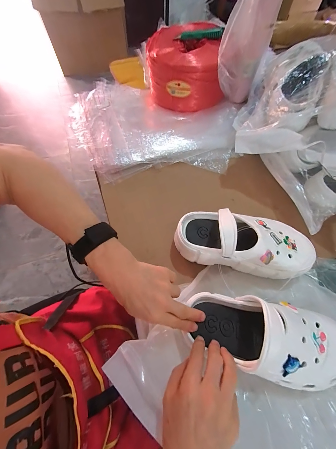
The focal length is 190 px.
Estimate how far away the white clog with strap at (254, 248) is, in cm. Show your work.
Opposite edges: (176, 228), (316, 258)
Actual size ~ 26.1 cm
Apparent size = sqrt((316 - 176)**2 + (258 - 228)**2) = 143 px
Depth = focal length * actual size / apparent size = 190 * 26.1 / 143 = 34.7 cm
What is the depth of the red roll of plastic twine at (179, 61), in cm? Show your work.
Opposite edges: (187, 23), (186, 112)
Actual size ~ 28.1 cm
Apparent size = sqrt((187 - 186)**2 + (112 - 23)**2) = 89 px
Depth = focal length * actual size / apparent size = 190 * 28.1 / 89 = 60.0 cm
